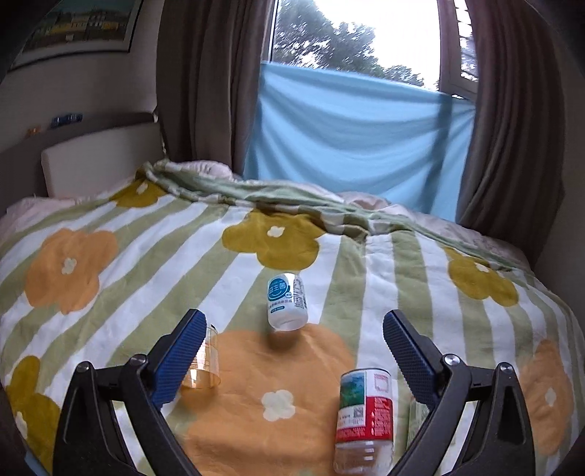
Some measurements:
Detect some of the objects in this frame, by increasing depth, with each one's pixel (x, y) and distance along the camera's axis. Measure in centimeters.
1. orange transparent plastic cup: [203, 372], 23.9 cm
2. white pill bottle: [287, 309], 31.4 cm
3. light blue cloth: [407, 145], 86.4 cm

